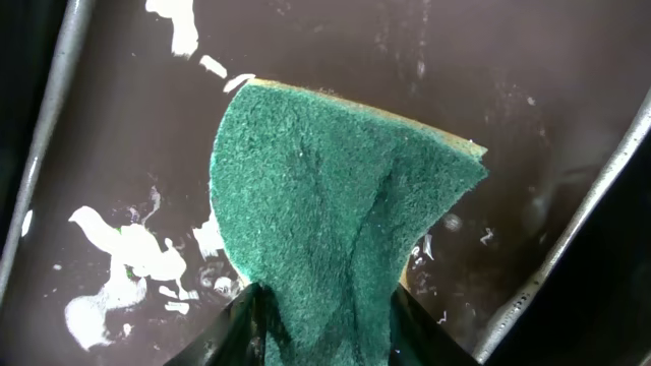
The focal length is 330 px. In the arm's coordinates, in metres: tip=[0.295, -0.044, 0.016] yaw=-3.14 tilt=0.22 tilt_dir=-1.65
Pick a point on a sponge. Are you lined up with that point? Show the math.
Sponge: at (337, 224)
Where the gripper would land: (322, 300)
Gap right in the picture ≈ 0.003 m
Gap up in the picture ≈ 0.025 m
Picture right, in the arm's axes = (cos(yaw), sin(yaw)) = (cos(-3.14), sin(-3.14)) = (-1.000, -0.002)
Picture up, in the arm's axes = (-sin(yaw), cos(yaw)) = (0.002, -1.000)
Move = gap right × picture right + gap up × picture up = 0.003 × (-1.000, -0.002) + 0.025 × (0.002, -1.000) = (-0.003, -0.025) m
Target = tip + move = (0.295, -0.044) + (-0.003, -0.025) = (0.292, -0.069) m
Distance to move = √((-0.003)² + (-0.025)²) = 0.025 m
Lined up (within 0.02 m)? 0.025 ≥ 0.02, so no
